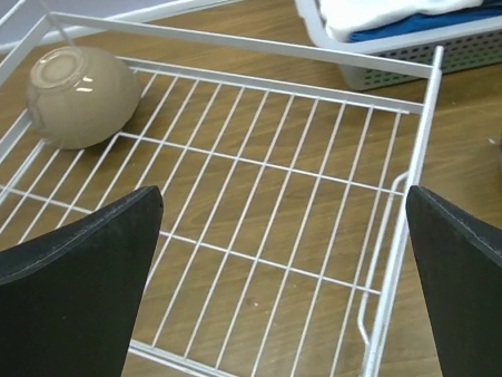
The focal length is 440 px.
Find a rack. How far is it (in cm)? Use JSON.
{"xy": [220, 138], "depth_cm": 47.0}
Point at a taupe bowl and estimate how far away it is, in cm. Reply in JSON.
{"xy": [84, 93], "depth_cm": 40.2}
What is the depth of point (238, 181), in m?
0.44
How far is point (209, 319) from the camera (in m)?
0.37
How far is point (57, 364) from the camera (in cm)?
8.8
